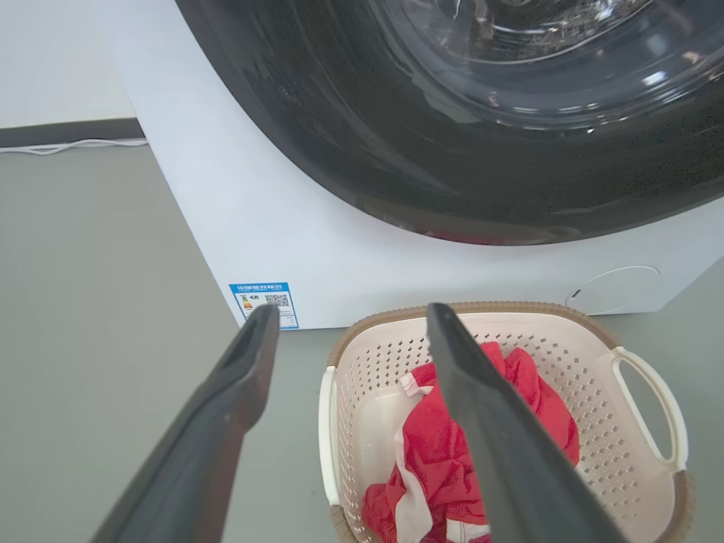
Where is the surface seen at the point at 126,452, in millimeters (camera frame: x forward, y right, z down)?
(433, -284, 219)

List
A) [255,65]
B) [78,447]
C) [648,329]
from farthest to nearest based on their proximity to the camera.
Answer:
1. [648,329]
2. [78,447]
3. [255,65]

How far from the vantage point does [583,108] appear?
26.9 centimetres

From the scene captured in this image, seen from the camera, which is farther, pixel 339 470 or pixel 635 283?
pixel 635 283

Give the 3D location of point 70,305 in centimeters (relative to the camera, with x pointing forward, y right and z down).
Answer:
(57.3, -47.0, 5.4)

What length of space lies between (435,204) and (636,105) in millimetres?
163

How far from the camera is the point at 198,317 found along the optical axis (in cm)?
55.7

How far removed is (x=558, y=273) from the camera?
44.1 centimetres

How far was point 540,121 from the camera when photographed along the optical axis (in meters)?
0.271

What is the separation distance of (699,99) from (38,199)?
1049 millimetres

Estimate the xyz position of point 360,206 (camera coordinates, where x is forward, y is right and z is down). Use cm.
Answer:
(29.5, -0.2, -5.3)

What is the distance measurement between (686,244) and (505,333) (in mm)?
234

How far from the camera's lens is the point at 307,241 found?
14.44 inches

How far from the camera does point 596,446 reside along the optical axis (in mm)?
375

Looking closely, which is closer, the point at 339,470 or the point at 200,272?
the point at 339,470

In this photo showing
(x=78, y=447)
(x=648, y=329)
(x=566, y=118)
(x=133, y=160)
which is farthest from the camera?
(x=133, y=160)

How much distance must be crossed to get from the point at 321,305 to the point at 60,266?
514 mm

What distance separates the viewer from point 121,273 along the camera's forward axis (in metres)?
0.613

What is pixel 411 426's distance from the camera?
40.4cm

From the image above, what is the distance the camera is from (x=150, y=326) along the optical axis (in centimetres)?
54.8

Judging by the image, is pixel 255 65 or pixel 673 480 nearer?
pixel 255 65

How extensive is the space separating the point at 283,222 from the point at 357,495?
10.86 inches

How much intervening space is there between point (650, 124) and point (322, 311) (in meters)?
0.372
